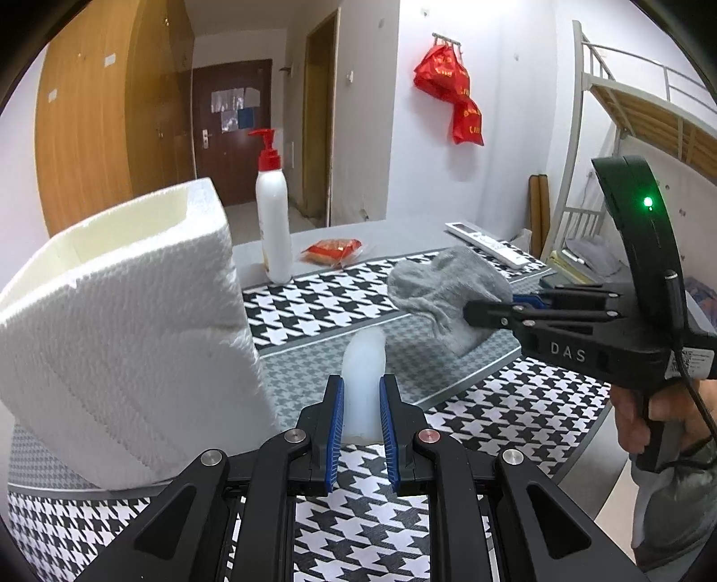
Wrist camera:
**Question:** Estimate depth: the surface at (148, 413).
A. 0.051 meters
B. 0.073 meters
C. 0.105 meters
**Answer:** C. 0.105 meters

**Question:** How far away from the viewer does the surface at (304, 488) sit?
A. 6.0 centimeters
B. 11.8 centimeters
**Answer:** A. 6.0 centimeters

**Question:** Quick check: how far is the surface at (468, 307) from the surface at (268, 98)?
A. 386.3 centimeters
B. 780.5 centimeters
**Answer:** A. 386.3 centimeters

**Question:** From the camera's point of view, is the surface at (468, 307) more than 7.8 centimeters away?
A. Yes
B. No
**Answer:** A. Yes

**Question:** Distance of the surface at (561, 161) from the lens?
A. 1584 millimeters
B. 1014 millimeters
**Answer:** A. 1584 millimeters

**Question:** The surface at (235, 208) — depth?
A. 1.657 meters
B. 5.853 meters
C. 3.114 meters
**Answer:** C. 3.114 meters

